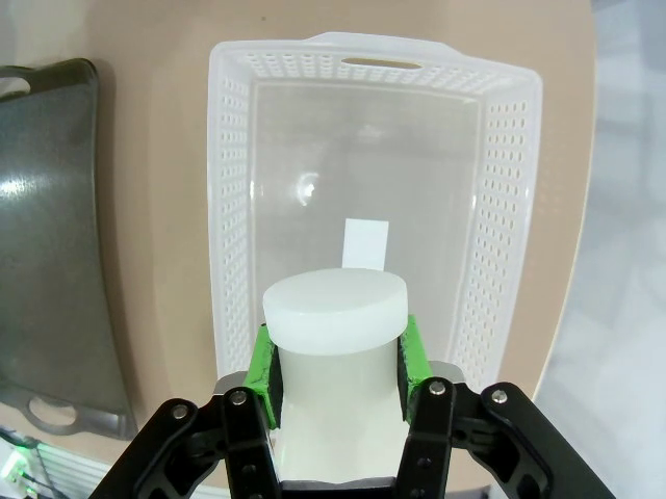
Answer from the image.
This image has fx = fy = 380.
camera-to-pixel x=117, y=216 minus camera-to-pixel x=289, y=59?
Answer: 7.8 centimetres
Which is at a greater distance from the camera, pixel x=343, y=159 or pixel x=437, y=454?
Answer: Pixel x=343, y=159
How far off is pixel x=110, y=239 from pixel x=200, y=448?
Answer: 28.1 centimetres
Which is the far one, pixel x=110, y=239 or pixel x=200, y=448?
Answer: Pixel x=110, y=239
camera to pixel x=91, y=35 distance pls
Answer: 24.9 centimetres
